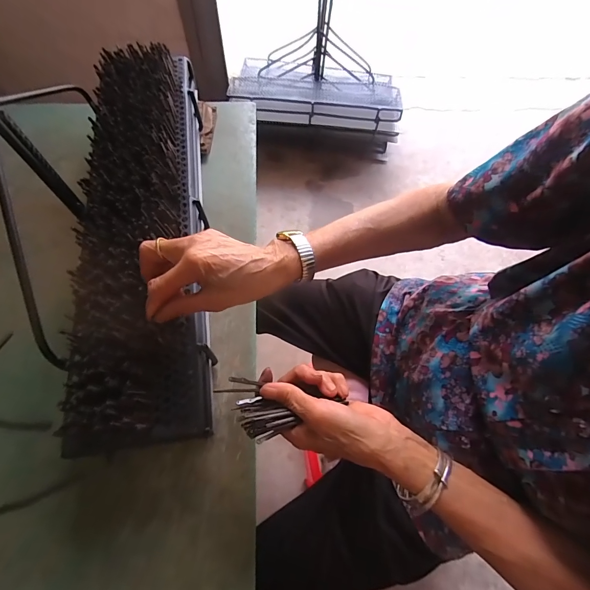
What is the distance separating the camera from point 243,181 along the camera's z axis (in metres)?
0.613

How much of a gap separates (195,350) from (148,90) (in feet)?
1.339

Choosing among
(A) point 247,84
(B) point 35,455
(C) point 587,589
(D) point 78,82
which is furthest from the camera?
(D) point 78,82

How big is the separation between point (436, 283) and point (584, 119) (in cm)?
26.2

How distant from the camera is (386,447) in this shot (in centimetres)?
29.1

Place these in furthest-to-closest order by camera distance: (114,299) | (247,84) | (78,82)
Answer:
(78,82) > (247,84) > (114,299)

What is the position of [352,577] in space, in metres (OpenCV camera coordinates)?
(0.074, 0.366, 0.441)

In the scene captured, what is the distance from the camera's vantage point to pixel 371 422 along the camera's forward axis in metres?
0.304

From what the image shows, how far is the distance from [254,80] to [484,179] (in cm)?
134.1

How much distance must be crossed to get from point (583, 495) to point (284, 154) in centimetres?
158.9

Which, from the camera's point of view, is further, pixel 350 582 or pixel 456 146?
pixel 456 146

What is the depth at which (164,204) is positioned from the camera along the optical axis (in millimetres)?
431

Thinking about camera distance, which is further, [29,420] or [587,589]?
[29,420]

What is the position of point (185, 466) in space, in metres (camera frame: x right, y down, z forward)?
(-0.131, 0.206, 0.410)

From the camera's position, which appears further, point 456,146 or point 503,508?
point 456,146

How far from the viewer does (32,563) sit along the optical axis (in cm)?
36.8

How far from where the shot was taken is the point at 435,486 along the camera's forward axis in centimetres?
28.9

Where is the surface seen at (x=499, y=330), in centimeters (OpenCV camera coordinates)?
(18.7, 3.2, 31.3)

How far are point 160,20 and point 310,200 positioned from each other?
974 mm

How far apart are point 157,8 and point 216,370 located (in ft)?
5.192

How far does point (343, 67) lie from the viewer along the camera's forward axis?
150.9 centimetres

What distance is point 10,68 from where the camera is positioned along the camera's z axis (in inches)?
54.84

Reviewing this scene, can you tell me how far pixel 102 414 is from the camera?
0.326 meters
